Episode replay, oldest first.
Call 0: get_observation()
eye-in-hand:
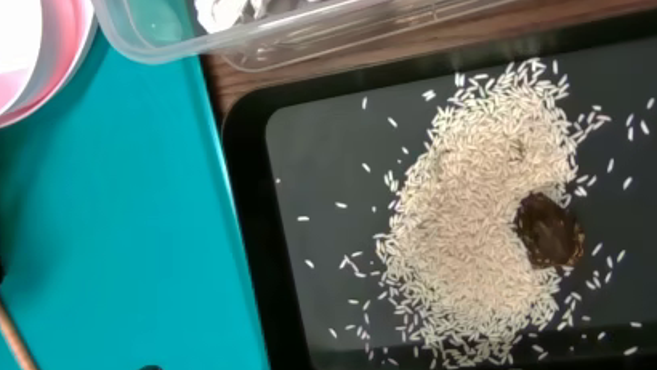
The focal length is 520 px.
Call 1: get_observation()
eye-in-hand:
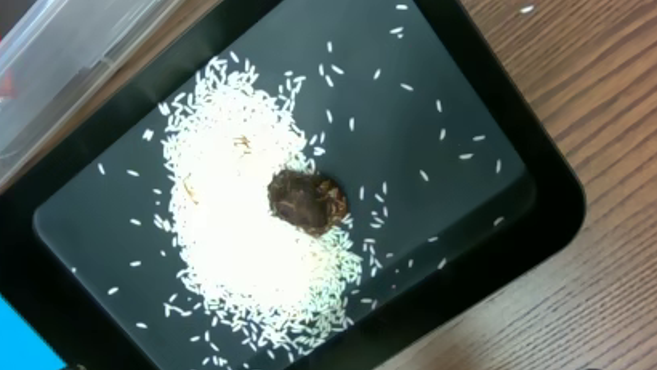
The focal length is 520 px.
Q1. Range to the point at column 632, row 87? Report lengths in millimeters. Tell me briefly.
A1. Looks like 268 mm.

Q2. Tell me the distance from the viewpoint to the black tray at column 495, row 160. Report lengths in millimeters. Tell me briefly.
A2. Roughly 278 mm from the viewpoint.

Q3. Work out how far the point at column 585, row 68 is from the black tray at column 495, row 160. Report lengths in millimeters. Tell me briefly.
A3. Estimated: 64 mm.

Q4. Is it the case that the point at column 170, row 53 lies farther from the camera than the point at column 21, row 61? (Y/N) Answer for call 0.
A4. N

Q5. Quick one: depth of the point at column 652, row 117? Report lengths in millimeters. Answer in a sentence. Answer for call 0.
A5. The point at column 652, row 117 sits about 260 mm away.

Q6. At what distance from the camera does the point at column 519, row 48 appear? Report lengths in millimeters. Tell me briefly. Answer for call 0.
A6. Roughly 261 mm.

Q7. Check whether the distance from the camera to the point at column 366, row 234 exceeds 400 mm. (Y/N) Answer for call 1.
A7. N

